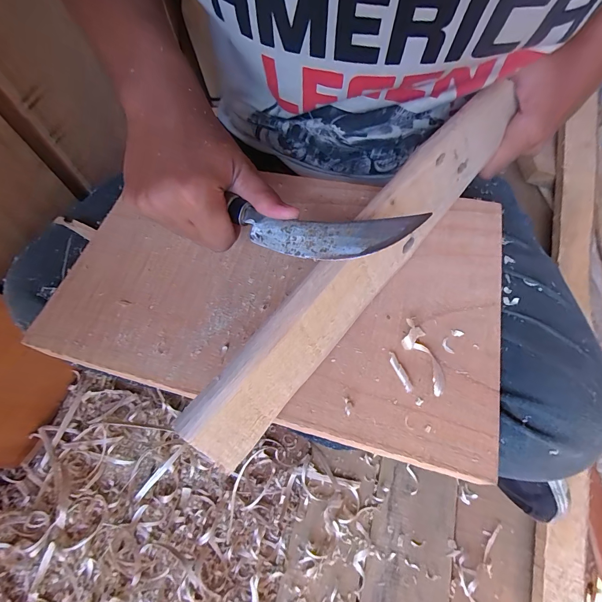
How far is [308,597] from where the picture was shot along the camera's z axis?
358 mm

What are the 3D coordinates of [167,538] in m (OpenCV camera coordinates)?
(-0.153, 0.273, 0.387)

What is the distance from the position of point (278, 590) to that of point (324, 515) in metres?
0.085

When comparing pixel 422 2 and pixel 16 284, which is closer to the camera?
pixel 422 2

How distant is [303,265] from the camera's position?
0.851 ft

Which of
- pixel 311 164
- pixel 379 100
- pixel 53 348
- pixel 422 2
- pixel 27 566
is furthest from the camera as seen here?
pixel 27 566

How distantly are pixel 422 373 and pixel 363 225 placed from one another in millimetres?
100

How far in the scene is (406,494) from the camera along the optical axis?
39.8 cm

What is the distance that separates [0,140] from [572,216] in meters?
0.673

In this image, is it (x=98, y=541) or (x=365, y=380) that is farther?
(x=98, y=541)

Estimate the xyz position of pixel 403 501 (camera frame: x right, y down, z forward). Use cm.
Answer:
(12.1, 23.6, 39.5)

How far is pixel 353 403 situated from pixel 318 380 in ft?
0.086

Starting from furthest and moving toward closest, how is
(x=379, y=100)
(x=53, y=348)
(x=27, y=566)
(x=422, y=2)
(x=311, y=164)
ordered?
(x=27, y=566) → (x=311, y=164) → (x=379, y=100) → (x=53, y=348) → (x=422, y=2)

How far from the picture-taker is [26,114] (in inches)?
13.09

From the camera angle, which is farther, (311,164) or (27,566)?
(27,566)

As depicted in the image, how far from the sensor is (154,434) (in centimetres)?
43.2

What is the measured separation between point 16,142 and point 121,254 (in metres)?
0.184

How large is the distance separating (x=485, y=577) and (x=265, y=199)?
1.466 ft

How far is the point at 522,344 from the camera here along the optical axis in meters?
0.233

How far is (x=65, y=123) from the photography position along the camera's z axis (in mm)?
370

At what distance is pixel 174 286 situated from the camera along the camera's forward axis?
0.865 ft

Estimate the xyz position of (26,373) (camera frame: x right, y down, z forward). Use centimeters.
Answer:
(-32.0, 8.4, 39.3)

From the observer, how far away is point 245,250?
0.270 meters
